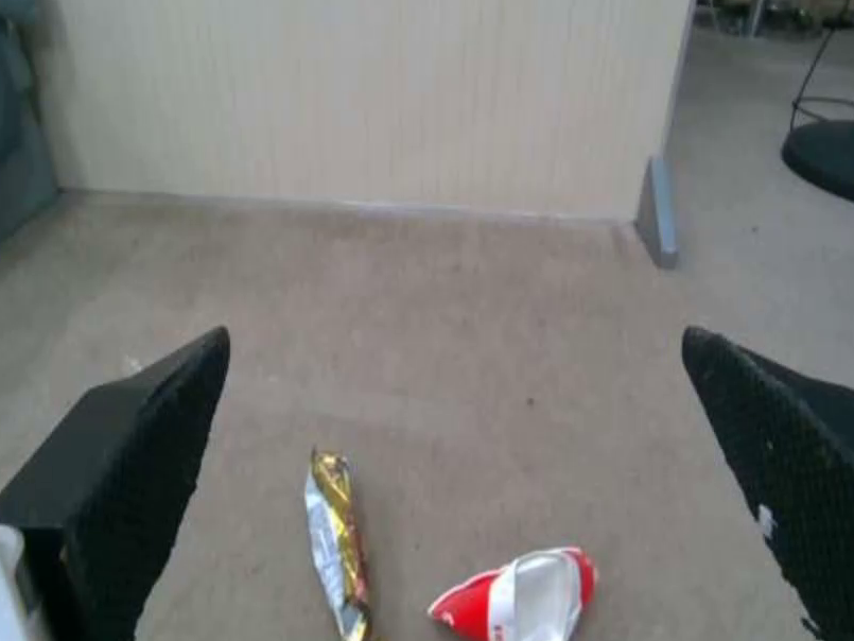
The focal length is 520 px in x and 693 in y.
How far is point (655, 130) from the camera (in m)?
0.982
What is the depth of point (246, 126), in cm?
105.2
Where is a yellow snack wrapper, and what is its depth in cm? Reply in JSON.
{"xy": [344, 557], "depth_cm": 49.2}
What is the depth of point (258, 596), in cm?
49.0
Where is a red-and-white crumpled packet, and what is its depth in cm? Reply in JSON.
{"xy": [523, 604], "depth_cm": 46.0}
